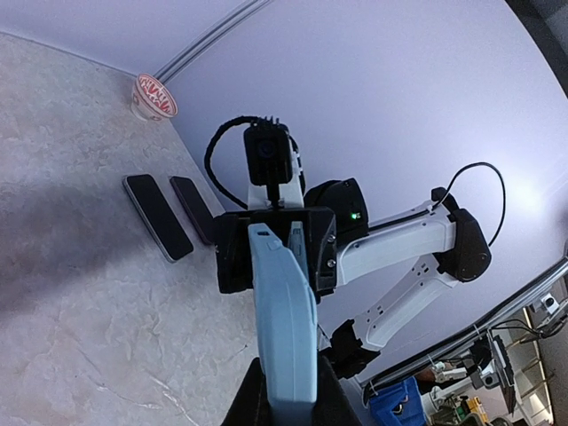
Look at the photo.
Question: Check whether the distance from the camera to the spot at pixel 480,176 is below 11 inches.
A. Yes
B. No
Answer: B

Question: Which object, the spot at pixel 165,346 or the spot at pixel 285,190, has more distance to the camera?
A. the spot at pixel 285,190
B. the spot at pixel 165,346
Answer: B

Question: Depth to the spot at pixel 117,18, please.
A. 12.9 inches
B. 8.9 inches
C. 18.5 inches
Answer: C

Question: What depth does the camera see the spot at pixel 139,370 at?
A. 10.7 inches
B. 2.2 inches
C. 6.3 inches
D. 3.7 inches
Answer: A

